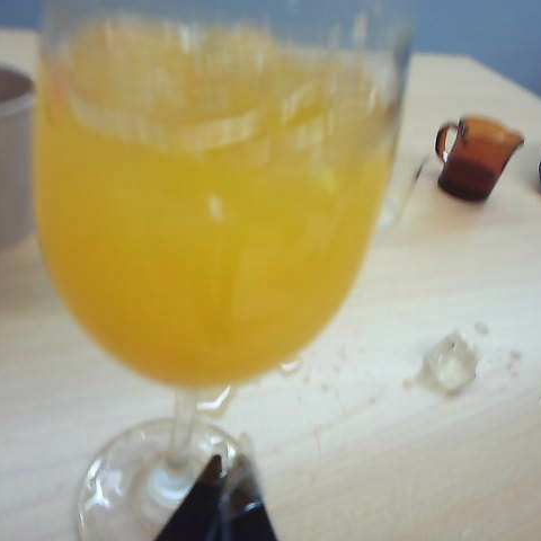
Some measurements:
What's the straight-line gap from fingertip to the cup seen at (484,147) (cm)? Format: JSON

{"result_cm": 43.1}

